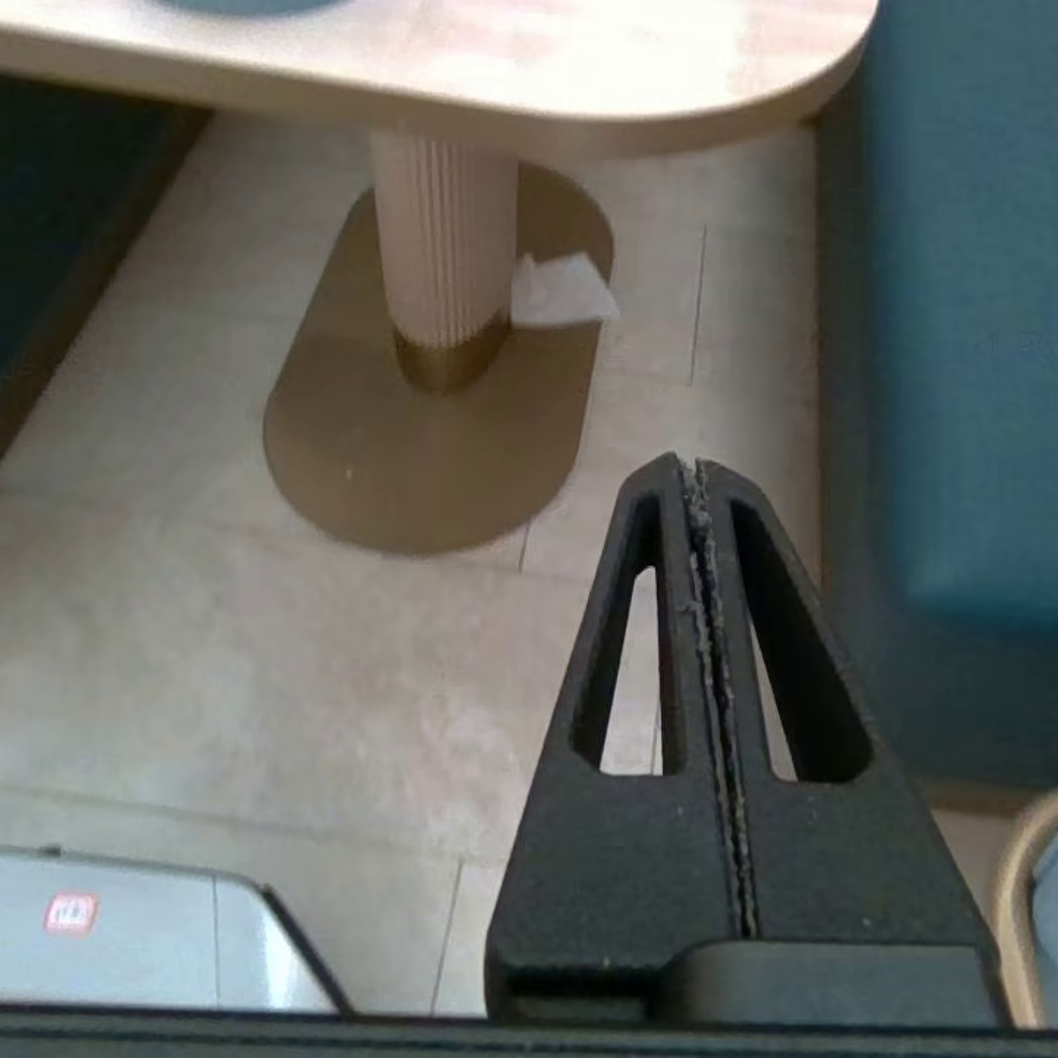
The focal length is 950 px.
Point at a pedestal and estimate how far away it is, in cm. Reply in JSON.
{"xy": [443, 252], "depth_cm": 104.4}
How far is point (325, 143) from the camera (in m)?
1.461
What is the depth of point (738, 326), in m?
1.320
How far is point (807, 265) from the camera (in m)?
1.388
